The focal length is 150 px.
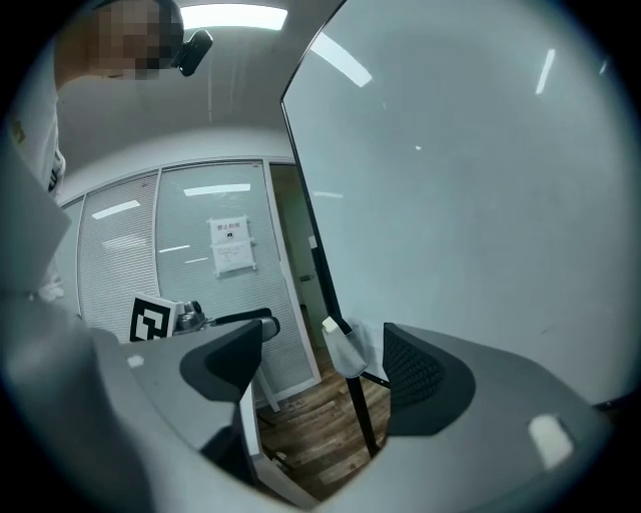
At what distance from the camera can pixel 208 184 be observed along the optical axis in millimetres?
1165

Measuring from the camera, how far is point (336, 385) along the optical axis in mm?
1201

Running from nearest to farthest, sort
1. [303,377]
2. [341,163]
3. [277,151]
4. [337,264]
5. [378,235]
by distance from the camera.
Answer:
[378,235] → [341,163] → [337,264] → [303,377] → [277,151]

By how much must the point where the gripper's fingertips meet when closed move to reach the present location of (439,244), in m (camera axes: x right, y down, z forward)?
(0.144, -0.064, 0.042)

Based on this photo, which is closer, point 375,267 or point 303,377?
point 375,267

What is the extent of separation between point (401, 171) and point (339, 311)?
0.290 m

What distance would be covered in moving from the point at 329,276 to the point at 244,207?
4.236 feet

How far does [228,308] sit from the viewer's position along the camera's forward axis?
1071 mm

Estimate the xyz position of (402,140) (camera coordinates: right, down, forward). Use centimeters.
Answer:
(10.5, -14.7, 15.5)

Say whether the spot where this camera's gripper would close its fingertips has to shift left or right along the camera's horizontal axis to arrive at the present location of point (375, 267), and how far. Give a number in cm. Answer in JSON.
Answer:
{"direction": "right", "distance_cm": 9.3}

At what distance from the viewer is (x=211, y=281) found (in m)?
1.054

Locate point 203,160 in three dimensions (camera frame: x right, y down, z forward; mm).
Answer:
(-1159, -926, 1135)

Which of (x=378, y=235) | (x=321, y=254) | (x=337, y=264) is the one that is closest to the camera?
(x=378, y=235)

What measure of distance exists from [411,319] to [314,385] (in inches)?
63.86

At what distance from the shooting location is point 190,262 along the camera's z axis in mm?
1002

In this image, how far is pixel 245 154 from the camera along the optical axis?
138.0 centimetres

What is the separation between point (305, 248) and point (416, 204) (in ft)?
4.742

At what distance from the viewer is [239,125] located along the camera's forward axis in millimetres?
1396

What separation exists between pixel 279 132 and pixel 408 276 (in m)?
2.255

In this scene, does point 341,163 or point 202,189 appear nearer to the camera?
point 341,163

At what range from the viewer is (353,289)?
0.282 metres

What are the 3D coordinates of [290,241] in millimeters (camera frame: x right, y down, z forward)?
(-307, -126, 1534)

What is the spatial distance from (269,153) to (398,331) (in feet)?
6.481

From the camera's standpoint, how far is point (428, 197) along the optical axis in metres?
0.149

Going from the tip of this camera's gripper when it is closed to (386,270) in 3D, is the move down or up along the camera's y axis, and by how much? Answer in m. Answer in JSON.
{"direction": "up", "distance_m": 0.029}

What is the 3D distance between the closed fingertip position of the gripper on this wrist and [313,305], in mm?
1548
